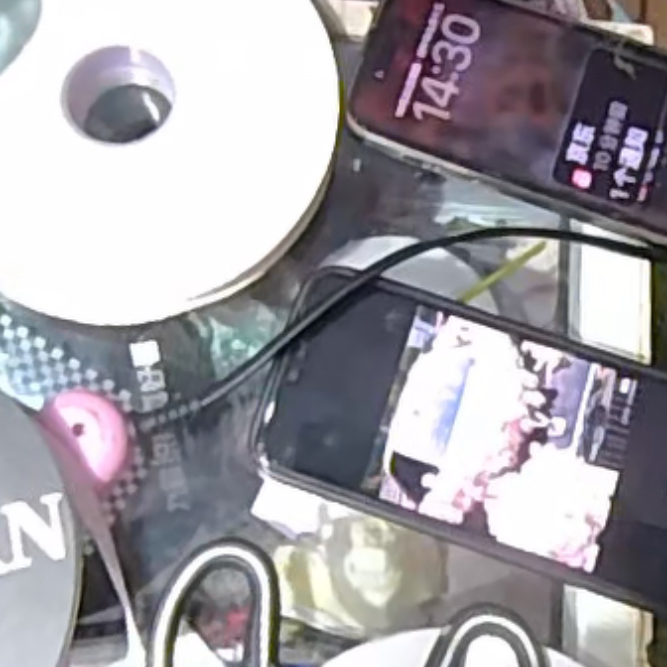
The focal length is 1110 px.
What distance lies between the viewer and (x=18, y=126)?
0.376 m

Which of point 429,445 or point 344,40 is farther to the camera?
point 344,40

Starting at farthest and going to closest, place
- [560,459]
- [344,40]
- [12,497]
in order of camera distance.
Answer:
[344,40] → [560,459] → [12,497]

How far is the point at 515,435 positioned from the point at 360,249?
0.445ft

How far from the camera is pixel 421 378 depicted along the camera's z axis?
378mm

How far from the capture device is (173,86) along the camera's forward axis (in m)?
0.389

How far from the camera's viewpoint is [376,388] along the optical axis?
0.378 m

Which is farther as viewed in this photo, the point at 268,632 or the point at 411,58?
the point at 411,58

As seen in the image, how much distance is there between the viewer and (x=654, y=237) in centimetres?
39.6

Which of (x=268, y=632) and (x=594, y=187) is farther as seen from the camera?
(x=594, y=187)

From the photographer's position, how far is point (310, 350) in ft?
1.245

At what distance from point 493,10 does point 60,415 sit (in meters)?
0.215

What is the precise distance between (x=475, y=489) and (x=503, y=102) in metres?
0.139

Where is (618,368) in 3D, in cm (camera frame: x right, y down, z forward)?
(9.6, 1.1, 37.7)

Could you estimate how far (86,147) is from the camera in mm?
378

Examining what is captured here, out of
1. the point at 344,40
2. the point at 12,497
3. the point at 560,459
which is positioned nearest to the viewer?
the point at 12,497

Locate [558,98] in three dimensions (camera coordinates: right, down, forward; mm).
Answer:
(82, -86, 400)

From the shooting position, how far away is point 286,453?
0.373 meters

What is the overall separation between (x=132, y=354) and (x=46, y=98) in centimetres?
10.4

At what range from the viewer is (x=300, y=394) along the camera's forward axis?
14.85 inches

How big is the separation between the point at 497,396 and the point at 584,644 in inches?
3.34

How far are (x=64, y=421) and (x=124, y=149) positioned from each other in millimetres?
96

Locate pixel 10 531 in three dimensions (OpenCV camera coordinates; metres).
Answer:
(-0.097, 0.059, 0.337)
